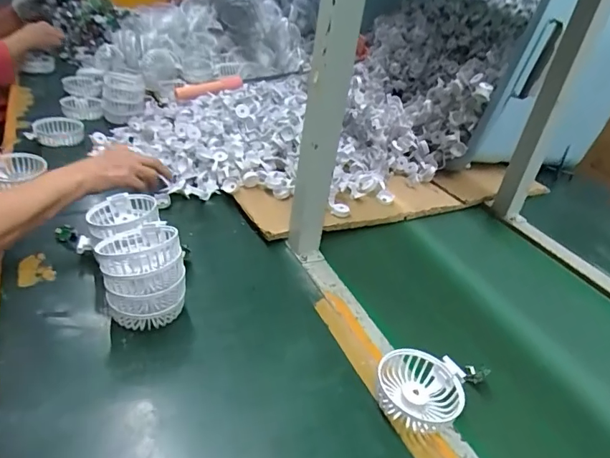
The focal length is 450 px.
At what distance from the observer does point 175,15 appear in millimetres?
1180

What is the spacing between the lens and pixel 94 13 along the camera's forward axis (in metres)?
1.132

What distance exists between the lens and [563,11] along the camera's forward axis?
76.1cm

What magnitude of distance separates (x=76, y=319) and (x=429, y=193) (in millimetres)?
658

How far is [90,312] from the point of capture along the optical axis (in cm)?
53.8

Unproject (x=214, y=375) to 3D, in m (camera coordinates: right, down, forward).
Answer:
(-0.098, 0.159, 0.489)

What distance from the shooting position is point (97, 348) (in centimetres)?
49.4

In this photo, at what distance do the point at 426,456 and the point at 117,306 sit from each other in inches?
14.16

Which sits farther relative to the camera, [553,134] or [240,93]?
[240,93]

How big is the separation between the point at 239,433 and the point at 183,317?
0.549 feet

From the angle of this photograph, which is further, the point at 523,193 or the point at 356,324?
the point at 523,193

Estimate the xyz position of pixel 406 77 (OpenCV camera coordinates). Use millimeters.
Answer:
(257, -382, 1130)

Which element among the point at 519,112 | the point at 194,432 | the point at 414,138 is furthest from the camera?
the point at 414,138

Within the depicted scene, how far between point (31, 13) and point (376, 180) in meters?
0.938

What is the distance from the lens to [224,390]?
0.475 metres

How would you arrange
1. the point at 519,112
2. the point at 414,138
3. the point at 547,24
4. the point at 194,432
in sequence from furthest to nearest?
the point at 414,138 > the point at 519,112 > the point at 547,24 > the point at 194,432

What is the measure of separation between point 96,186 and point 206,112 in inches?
13.47

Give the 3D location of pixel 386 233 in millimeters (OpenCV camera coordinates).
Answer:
(147, 8, 807)

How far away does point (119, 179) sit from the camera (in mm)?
644

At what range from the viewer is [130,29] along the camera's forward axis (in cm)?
114.5

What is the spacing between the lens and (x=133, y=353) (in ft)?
1.650

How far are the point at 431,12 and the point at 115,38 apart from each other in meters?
0.813

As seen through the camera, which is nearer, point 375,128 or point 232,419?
point 232,419
